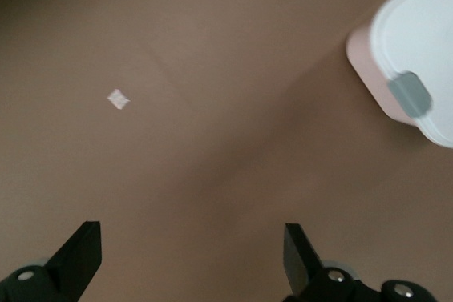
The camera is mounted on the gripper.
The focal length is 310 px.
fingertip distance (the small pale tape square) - 403 mm.
